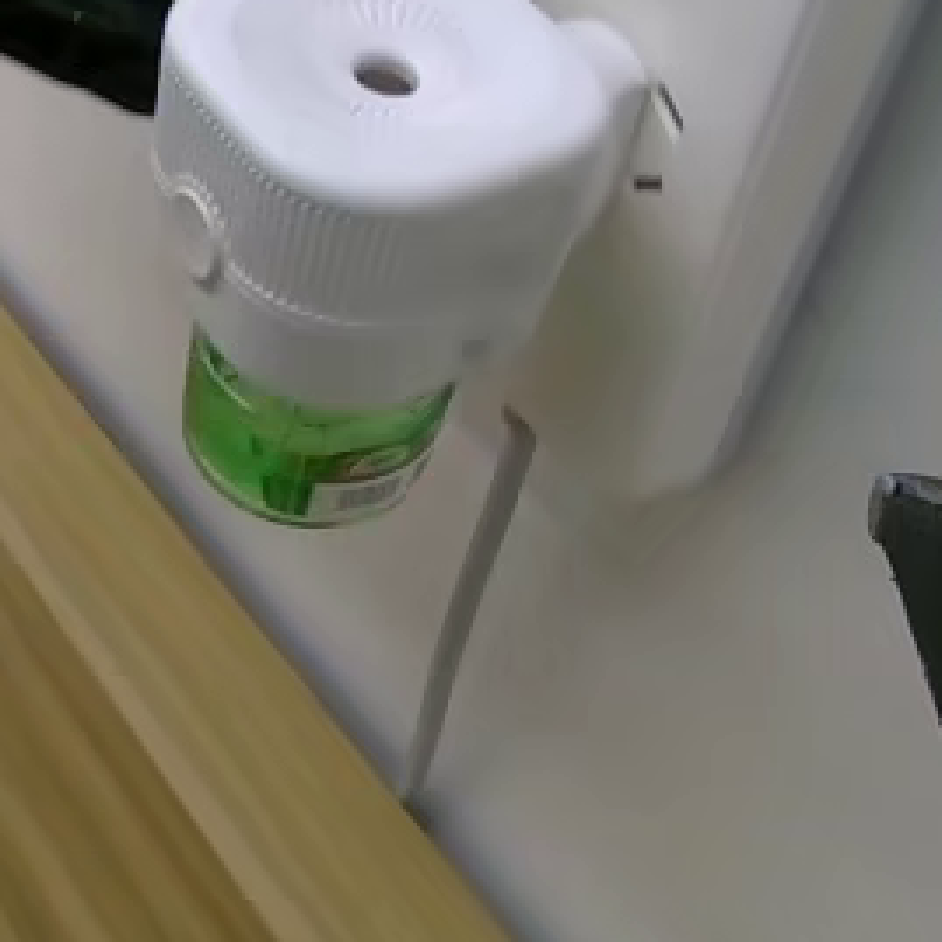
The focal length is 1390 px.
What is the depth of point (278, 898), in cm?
38.0
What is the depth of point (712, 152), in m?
0.20
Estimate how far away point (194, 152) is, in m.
0.18
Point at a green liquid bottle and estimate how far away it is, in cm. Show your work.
Pixel: (299, 463)
Edge pixels: (187, 416), (423, 469)
Size in pixels = sqrt((423 - 187)^2 + (469 - 416)^2) = 242 px
Actual size: about 3.9 cm
Distance from the camera = focal length * actual size / size in pixels = 1390 * 3.9 / 242 = 22.4 cm
